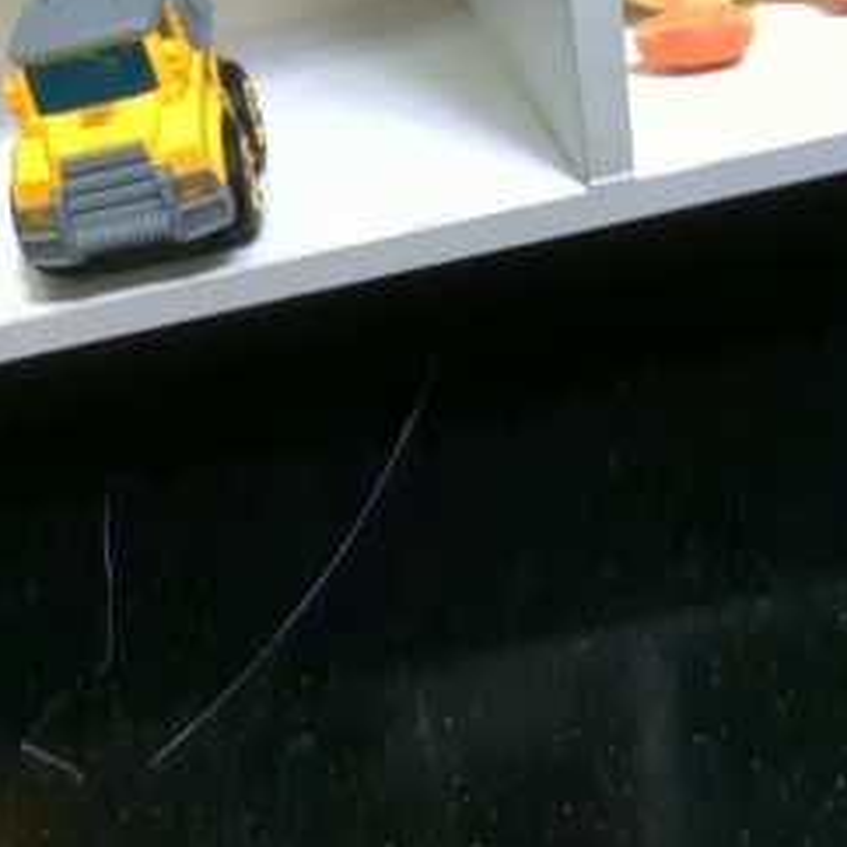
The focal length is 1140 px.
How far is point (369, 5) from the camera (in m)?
0.457
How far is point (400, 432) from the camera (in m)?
0.383
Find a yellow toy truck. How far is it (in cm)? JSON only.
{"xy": [138, 162], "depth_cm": 28.1}
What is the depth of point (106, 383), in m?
0.452
